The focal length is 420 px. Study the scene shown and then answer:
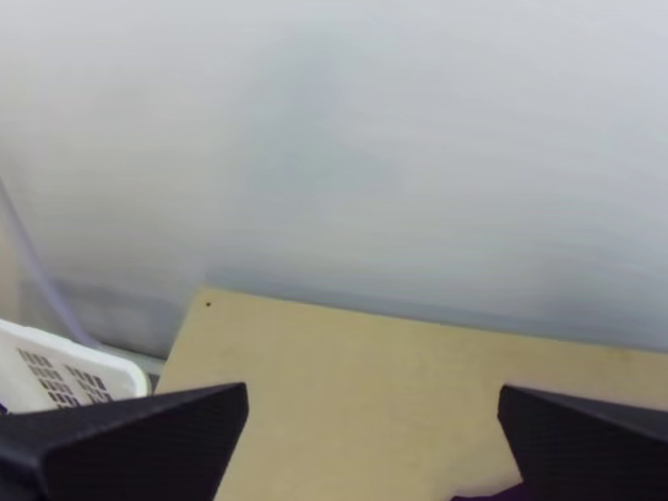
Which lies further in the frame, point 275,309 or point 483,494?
point 275,309

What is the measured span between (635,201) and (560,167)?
11.3 cm

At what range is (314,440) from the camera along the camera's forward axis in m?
0.420

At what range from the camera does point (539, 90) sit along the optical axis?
0.348m

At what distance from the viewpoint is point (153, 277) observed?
65.9 centimetres

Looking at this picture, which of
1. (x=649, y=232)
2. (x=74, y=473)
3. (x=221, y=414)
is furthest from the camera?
(x=649, y=232)

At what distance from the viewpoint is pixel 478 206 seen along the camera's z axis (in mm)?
458

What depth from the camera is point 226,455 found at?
8.9 centimetres

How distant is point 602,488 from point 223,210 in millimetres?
520

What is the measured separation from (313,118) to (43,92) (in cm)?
36.2

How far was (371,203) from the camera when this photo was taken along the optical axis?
48.5cm

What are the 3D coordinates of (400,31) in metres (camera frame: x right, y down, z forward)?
(0.055, -0.198, 0.340)

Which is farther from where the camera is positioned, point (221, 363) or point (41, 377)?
point (41, 377)

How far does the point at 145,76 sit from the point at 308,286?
358 mm

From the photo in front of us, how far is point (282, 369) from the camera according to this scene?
48.3 centimetres

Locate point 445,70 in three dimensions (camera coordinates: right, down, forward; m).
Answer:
(0.099, -0.169, 0.358)

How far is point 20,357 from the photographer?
55.3 cm

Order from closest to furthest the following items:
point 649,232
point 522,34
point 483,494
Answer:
point 522,34 < point 483,494 < point 649,232

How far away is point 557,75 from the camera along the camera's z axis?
1.091 ft

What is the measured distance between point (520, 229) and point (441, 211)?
0.099 metres

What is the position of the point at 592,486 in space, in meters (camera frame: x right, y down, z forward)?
(0.046, 0.042, 0.056)

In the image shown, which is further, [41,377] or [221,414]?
[41,377]

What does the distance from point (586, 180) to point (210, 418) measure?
455 millimetres
